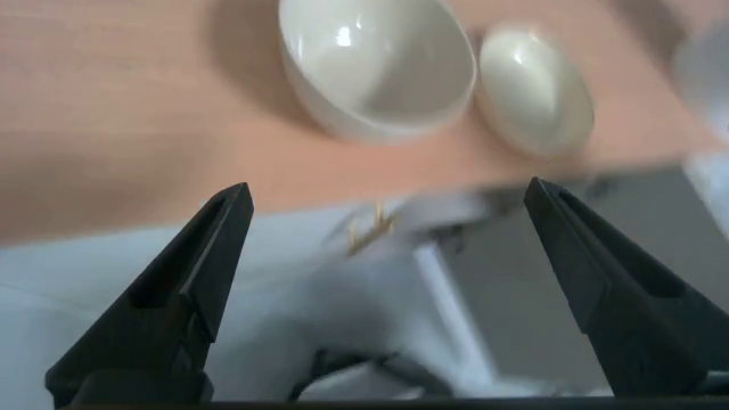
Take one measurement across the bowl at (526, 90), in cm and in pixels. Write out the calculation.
True size ≈ 14.0 cm
Edge pixels: (482, 45), (581, 145)
Size in the image = √((581 − 482)² + (145 − 45)²) = 141 px
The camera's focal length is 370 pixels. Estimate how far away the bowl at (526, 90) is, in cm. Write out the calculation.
Depth = focal length × true size ÷ size in the image = 370 × 14.0 ÷ 141 = 36.7 cm
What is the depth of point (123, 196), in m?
0.202
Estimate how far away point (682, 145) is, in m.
0.461
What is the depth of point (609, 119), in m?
0.418
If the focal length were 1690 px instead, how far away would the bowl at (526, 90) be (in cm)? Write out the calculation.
Depth = focal length × true size ÷ size in the image = 1690 × 14.0 ÷ 141 = 167.8 cm
